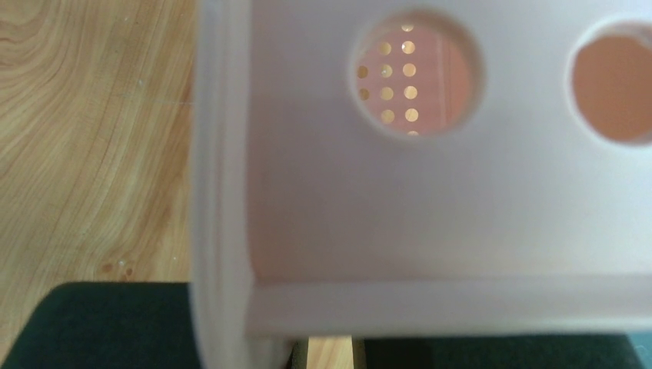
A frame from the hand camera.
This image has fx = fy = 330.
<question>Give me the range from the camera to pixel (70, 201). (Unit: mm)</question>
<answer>180 mm</answer>
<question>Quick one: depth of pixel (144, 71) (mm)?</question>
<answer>190 mm</answer>
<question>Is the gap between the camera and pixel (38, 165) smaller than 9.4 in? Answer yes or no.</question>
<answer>yes</answer>
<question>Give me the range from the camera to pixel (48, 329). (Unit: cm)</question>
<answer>3.1 cm</answer>
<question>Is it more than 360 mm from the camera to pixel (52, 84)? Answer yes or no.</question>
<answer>no</answer>
